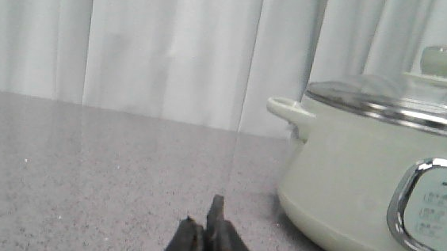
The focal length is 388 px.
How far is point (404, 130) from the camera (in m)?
0.285
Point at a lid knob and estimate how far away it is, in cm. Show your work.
Position in the image: (441, 60)
Endpoints: (440, 76), (444, 46)
Span in the image = sqrt((444 - 440)^2 + (76 - 46)^2) = 30 px
True span: about 2.7 cm
Depth = focal length * true span / span in the image = 388 * 2.7 / 30 = 34.9 cm
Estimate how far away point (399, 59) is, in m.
0.753
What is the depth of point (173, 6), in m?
0.727
